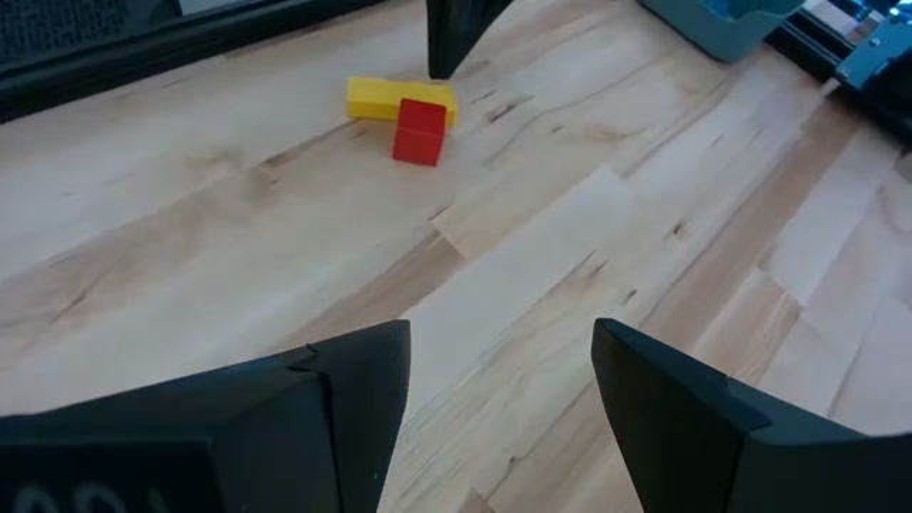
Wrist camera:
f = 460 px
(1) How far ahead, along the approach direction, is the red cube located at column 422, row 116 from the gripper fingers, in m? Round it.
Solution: 0.21 m along the approach axis.
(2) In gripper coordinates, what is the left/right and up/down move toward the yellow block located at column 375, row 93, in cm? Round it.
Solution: The gripper should go 7 cm left and 6 cm up.
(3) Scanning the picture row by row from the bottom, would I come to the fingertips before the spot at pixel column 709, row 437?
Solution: No.
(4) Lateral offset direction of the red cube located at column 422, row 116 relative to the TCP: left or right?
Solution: Hmm, left.
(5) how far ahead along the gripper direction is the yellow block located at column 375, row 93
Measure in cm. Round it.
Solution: Roughly 24 cm.
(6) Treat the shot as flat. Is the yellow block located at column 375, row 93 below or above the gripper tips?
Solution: In the shot, the yellow block located at column 375, row 93 is above the gripper tips.
